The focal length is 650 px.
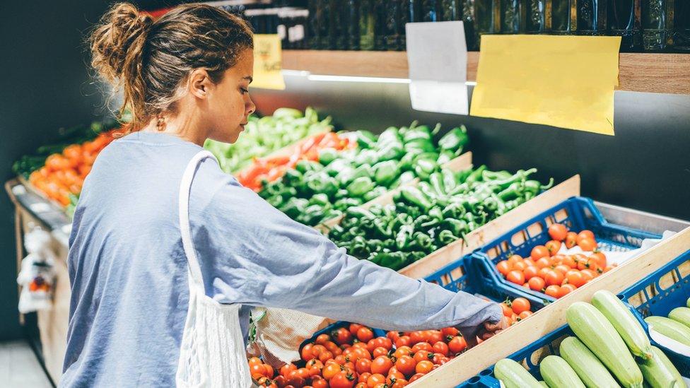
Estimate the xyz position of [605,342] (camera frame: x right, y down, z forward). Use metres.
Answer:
(0.73, 0.41, 1.81)

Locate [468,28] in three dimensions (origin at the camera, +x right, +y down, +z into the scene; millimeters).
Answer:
(556, -746, 2928)

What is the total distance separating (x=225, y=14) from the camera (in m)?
1.71

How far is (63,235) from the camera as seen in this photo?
400cm

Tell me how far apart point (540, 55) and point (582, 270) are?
2.77 ft

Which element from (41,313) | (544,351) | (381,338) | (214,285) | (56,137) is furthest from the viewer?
(56,137)

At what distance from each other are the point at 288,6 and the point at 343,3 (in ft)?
2.32

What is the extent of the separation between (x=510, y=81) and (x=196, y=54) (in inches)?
50.8

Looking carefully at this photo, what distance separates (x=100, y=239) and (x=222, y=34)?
0.59 metres

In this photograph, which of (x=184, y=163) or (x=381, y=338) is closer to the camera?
(x=184, y=163)

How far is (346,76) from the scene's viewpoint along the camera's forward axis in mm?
3371

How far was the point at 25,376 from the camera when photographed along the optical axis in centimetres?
514

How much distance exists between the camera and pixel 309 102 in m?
5.24

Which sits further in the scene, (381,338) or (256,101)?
(256,101)

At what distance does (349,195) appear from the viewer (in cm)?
369

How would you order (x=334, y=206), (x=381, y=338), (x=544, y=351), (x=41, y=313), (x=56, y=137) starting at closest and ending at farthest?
1. (x=544, y=351)
2. (x=381, y=338)
3. (x=334, y=206)
4. (x=41, y=313)
5. (x=56, y=137)

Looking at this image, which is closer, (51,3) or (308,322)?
(308,322)

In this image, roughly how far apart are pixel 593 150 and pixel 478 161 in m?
0.80

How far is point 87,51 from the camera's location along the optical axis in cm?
606

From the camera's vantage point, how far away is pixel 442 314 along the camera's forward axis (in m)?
1.75

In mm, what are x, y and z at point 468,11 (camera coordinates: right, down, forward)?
(550, -813, 2895)

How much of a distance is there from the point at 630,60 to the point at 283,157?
300cm

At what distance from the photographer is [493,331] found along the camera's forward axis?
1.91 m
